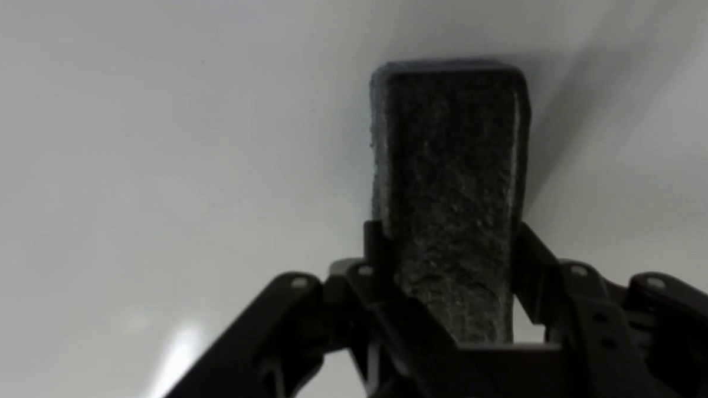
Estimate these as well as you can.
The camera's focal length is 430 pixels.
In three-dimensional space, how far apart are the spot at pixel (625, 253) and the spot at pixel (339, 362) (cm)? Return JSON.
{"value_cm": 14.2}
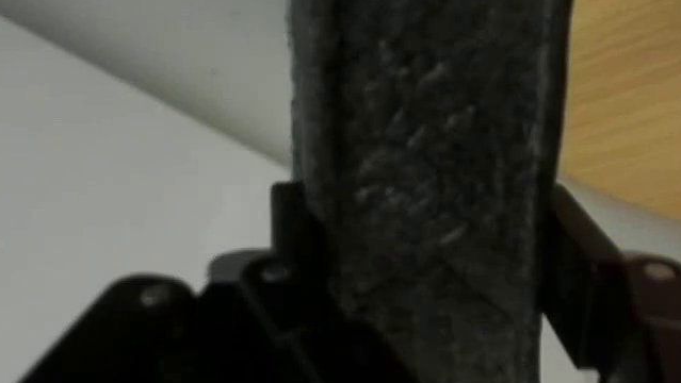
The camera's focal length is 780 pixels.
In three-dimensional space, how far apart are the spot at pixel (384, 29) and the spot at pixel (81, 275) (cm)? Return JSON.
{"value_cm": 31.4}
